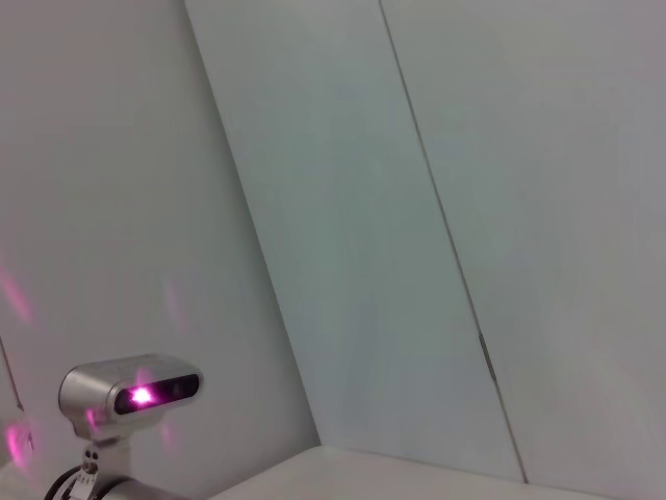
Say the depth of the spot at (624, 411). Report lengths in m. 0.545 m
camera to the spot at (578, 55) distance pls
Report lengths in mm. 499 mm
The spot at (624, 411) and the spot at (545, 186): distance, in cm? 20.4 cm
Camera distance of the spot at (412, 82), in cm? 63.0 cm
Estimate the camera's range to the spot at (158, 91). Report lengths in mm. 835 mm
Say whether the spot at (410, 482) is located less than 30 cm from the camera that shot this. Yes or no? no
